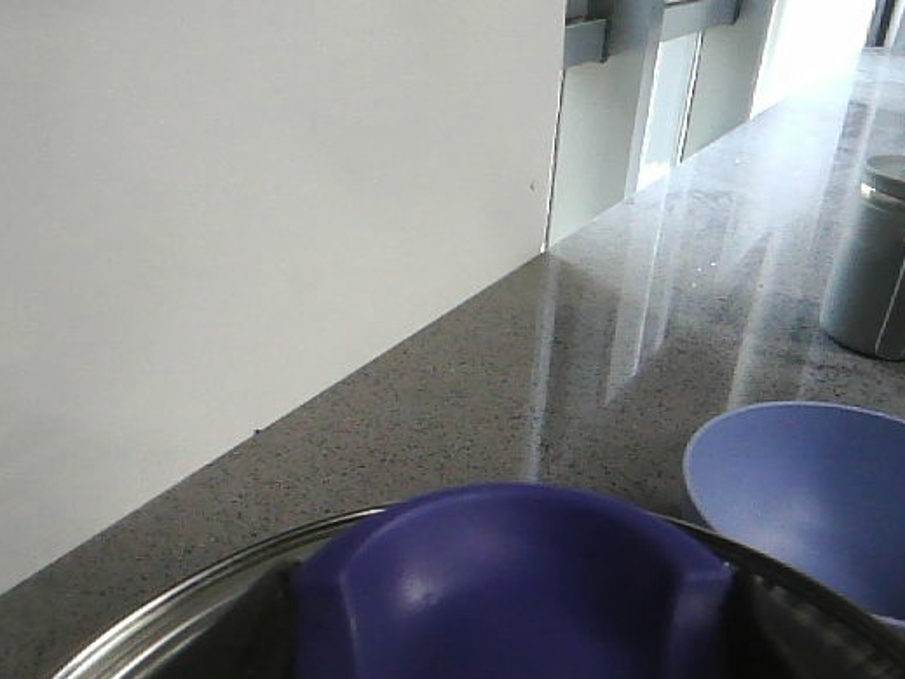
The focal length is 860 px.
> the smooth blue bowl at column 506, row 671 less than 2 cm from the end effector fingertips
Yes
